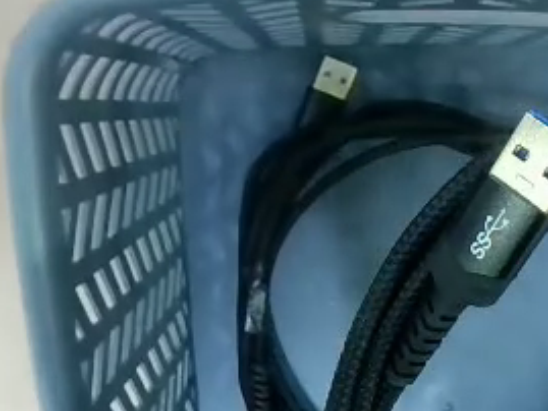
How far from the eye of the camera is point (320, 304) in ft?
0.905

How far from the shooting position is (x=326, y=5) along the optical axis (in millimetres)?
165

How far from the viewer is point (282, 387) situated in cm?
27.5

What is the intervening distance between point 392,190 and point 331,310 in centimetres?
5.1

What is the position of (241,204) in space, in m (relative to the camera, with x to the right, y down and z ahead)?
(-0.012, -0.001, 0.269)

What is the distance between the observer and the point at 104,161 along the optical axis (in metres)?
0.187

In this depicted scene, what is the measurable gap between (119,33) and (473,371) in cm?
18.9

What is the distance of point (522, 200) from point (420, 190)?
0.153m

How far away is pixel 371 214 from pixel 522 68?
0.254 ft

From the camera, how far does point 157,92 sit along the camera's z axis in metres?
0.232

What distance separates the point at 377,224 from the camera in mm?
269

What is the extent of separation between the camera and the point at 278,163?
0.260m

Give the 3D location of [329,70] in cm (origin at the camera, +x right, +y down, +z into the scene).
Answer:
(1.9, -4.7, 25.4)

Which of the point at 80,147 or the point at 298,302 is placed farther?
the point at 298,302

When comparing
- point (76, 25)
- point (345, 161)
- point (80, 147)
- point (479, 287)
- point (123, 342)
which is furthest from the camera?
point (345, 161)

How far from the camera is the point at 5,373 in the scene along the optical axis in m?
0.292

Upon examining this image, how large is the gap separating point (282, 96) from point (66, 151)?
116 millimetres

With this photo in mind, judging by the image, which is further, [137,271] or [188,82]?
[188,82]

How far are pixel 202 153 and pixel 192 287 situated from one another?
0.051m

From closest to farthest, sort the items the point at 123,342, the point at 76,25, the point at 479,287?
the point at 479,287 < the point at 76,25 < the point at 123,342

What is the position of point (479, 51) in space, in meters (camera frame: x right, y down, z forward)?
(0.073, -0.056, 0.255)

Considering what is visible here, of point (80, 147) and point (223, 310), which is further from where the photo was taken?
point (223, 310)

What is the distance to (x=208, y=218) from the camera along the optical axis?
27.1cm
